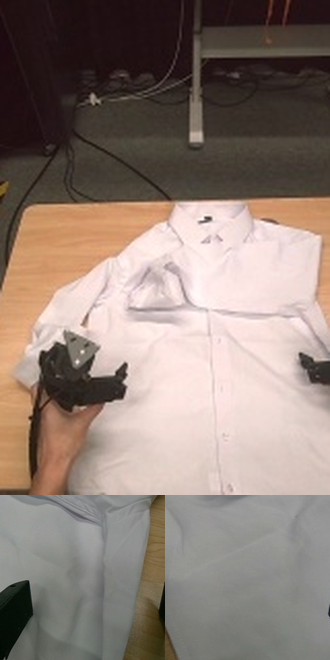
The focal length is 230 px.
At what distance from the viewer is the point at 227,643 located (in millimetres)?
147

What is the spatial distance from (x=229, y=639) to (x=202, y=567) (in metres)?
0.055

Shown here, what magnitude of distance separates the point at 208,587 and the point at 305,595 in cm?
6.7

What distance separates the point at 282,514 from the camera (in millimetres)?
194

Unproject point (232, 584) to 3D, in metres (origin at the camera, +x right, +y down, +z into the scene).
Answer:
(-0.011, 0.005, 0.166)

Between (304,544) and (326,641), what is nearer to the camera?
(326,641)

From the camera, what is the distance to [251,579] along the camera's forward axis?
6.63 inches

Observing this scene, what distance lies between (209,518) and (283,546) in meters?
0.064

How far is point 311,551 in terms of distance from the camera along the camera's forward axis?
18.2 centimetres

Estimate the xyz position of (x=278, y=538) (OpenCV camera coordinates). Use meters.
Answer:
(0.023, -0.031, 0.185)

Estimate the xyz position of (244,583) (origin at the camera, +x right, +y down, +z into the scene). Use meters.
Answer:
(-0.003, 0.004, 0.167)

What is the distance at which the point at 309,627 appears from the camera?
0.515 ft

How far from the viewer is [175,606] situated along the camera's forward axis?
0.153m

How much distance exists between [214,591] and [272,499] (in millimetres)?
96

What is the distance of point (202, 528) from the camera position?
7.19 inches

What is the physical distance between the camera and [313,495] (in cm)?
20.4

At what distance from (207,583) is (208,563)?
16 mm

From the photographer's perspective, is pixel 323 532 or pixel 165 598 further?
pixel 323 532

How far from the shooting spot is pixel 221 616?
6.08 inches

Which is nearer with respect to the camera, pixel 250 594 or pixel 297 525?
pixel 250 594

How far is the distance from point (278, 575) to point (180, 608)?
74mm
